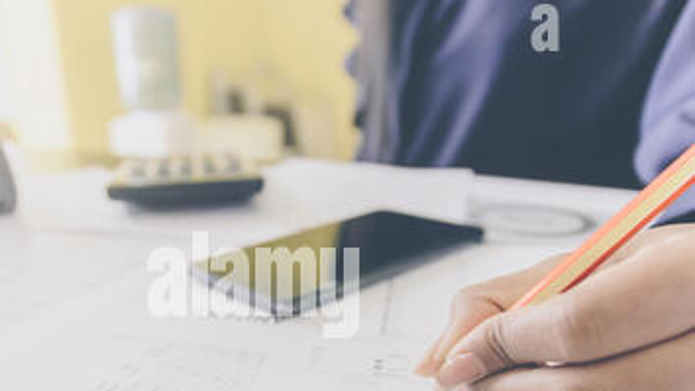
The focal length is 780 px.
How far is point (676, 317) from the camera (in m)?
0.235
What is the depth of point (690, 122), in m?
0.400
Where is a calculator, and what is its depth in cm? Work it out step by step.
Position in the image: (187, 179)
Endpoints: (110, 183), (262, 177)
Size in pixels = √((262 - 110)² + (183 - 177)²) = 152 px
Actual size ≈ 9.9 cm
Distance = focal length × actual size / size in pixels = 780 × 9.9 / 152 = 50.8 cm
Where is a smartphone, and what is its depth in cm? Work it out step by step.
Position in the image: (330, 260)
Endpoints: (197, 278), (481, 228)
Size in pixels = √((481 - 197)² + (278 - 228)²) = 288 px
Actual size ≈ 14.0 cm
Distance = focal length × actual size / size in pixels = 780 × 14.0 / 288 = 37.9 cm
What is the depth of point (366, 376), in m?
0.287
